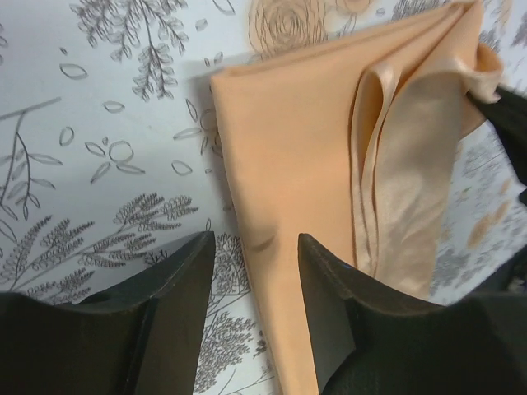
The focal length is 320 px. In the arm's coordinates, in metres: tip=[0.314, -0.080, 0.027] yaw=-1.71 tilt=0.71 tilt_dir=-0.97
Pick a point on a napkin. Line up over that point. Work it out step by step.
Napkin: pixel (341, 131)
Going straight down, the gripper lands at: (247, 233)
Gap right in the picture ≈ 0.058 m
Gap up in the picture ≈ 0.042 m
Picture right, in the arm's axes = (cos(yaw), sin(yaw)) = (cos(-1.71), sin(-1.71)) = (-0.139, -0.990)
Picture up, in the arm's axes = (-sin(yaw), cos(yaw)) = (0.990, -0.139)
Move = gap right × picture right + gap up × picture up = 0.058 × (-0.139, -0.990) + 0.042 × (0.990, -0.139) = (0.034, -0.063) m
New position = tip + move = (0.314, -0.080) + (0.034, -0.063) = (0.348, -0.143) m
Distance to move = √(0.034² + (-0.063)²) = 0.072 m
Lined up before the move (within 0.02 m)? 0.072 ≥ 0.02, so no
